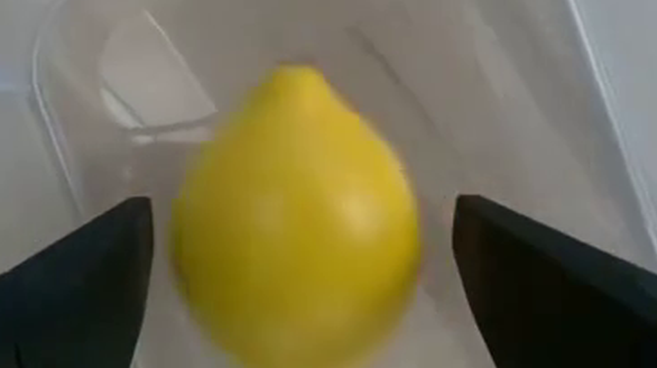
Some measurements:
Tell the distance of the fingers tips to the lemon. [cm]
~0.9 centimetres
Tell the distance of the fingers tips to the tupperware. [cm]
~6.0 centimetres
